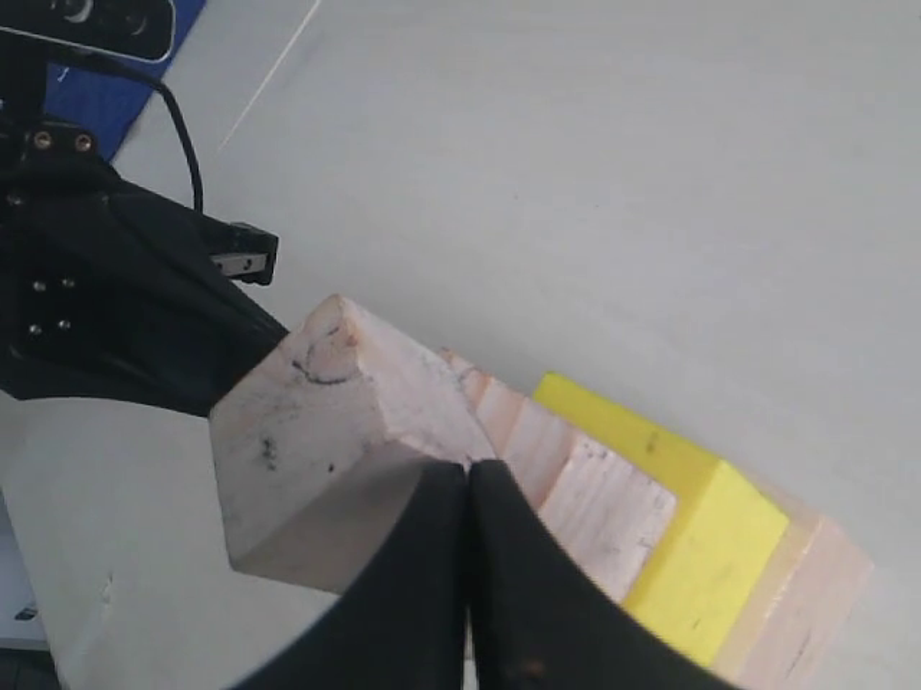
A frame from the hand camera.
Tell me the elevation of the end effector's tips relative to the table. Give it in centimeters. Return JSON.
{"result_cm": 21.1}
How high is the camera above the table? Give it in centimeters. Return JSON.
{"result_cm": 31.0}
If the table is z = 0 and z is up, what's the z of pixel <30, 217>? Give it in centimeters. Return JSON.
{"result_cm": 25.2}
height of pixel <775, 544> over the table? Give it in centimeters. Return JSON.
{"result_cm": 8.7}
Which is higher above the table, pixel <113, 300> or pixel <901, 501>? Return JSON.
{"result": "pixel <113, 300>"}
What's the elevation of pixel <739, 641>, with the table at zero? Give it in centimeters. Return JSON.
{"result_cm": 8.4}
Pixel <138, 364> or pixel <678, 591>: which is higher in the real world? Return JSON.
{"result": "pixel <138, 364>"}
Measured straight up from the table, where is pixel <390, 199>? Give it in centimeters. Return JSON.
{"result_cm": 0.0}
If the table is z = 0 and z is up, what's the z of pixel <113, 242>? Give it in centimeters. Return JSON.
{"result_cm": 23.4}
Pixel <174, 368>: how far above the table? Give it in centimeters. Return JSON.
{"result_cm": 20.5}
